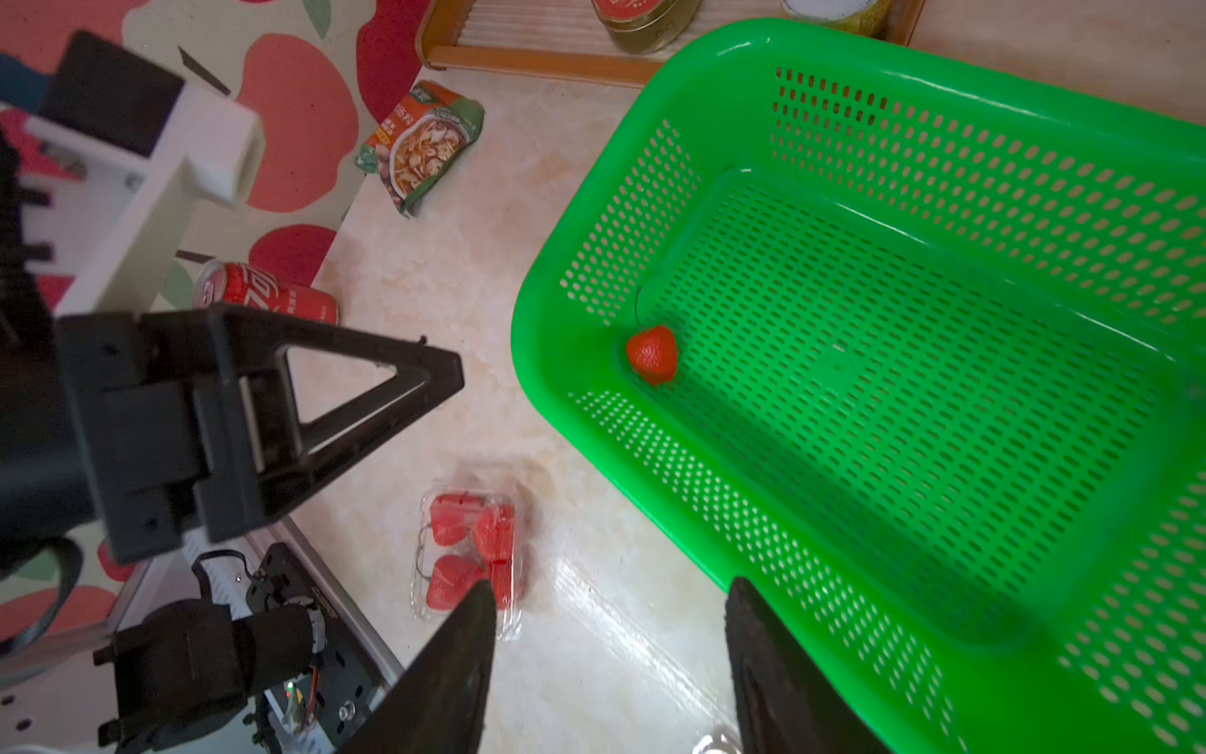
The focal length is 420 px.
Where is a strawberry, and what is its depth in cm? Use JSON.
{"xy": [651, 349], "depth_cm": 31.8}
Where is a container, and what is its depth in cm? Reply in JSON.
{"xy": [630, 27], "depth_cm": 39.2}
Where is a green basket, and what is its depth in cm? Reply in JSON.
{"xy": [906, 237], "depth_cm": 29.2}
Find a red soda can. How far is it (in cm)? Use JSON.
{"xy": [228, 281], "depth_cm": 40.2}
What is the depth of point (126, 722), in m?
0.272
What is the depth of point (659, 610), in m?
0.310
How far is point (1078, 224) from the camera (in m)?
0.215
